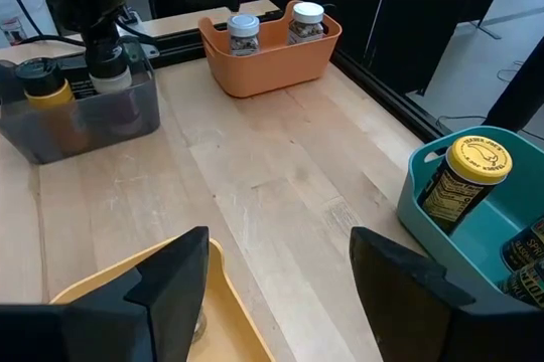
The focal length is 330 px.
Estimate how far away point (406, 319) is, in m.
0.074
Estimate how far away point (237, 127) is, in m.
0.470
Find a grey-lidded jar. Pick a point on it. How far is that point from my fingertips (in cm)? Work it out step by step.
Where the fingertips would meet: pixel (280, 238), depth ≈ 10.9 cm
Grey-lidded jar: pixel (243, 24), depth ≈ 44.6 cm
Forward = object depth - fingertip depth = 44.6 - 10.9 = 33.7 cm
Right of the fingertips ≈ -1.9 cm
Down from the fingertips ≈ -23.5 cm
Straight-line distance = sqrt(forward^2 + right^2 + down^2) = sqrt(33.7^2 + (-1.9)^2 + (-23.5)^2) = 41.1 cm
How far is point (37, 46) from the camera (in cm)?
60.8
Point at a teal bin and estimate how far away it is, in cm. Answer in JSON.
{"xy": [534, 187], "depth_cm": 34.1}
